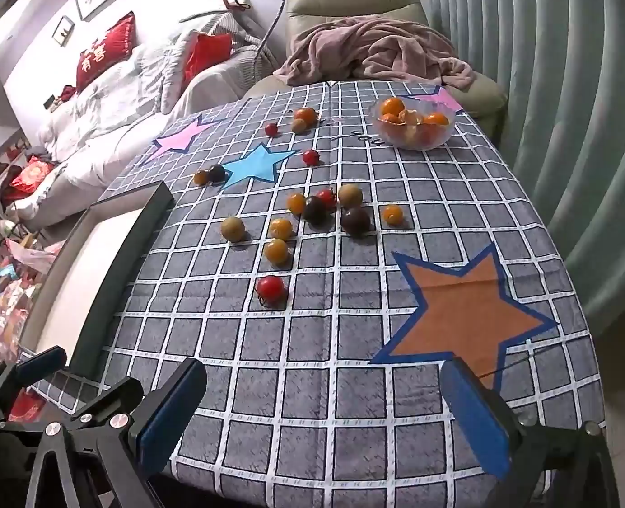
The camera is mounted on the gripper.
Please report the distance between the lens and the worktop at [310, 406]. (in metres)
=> 0.169
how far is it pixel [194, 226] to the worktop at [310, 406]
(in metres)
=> 0.253
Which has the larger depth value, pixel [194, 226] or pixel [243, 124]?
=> pixel [243, 124]
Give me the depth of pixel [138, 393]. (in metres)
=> 0.123
